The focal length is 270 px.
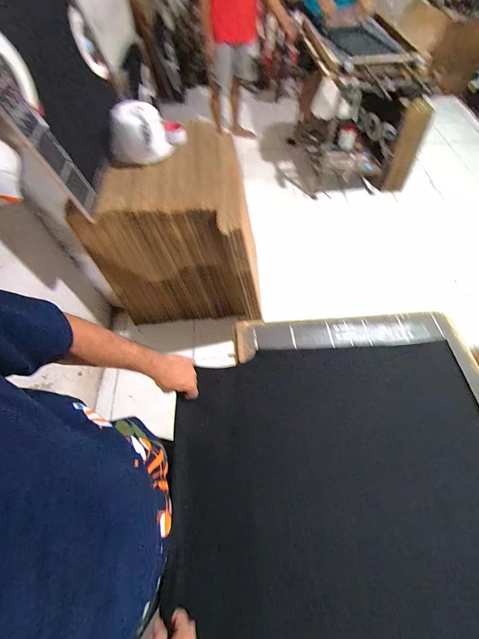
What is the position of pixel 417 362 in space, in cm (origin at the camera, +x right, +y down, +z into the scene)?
(50.7, 12.0, 77.0)

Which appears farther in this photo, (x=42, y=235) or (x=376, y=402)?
(x=42, y=235)

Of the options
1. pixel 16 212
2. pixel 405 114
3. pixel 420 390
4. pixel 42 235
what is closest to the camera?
pixel 420 390

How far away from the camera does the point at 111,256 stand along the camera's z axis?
1128 millimetres

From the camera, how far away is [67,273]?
134.9 cm

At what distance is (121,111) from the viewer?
91.4cm

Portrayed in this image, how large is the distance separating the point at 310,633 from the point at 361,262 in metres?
2.471

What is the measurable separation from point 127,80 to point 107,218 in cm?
194.6

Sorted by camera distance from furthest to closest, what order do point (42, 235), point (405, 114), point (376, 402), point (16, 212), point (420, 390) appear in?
point (405, 114)
point (42, 235)
point (16, 212)
point (420, 390)
point (376, 402)

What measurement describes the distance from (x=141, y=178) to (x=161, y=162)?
0.105 meters

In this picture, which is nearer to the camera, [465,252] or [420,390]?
[420,390]

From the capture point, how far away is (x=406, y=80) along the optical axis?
1.447 m

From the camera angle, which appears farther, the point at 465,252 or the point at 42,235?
the point at 465,252

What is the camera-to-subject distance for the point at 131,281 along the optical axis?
1.256 metres

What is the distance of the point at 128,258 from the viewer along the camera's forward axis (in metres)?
1.136

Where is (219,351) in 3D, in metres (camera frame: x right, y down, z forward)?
(-0.109, 0.181, 1.542)

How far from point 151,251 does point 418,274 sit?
2131mm

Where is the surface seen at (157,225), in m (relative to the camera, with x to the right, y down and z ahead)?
(-0.301, -0.345, 0.999)

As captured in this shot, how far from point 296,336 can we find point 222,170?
791 millimetres

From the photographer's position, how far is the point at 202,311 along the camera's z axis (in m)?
1.529

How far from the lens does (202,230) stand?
1030 mm

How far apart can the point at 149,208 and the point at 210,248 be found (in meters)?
0.278

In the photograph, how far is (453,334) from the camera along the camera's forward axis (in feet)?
2.372
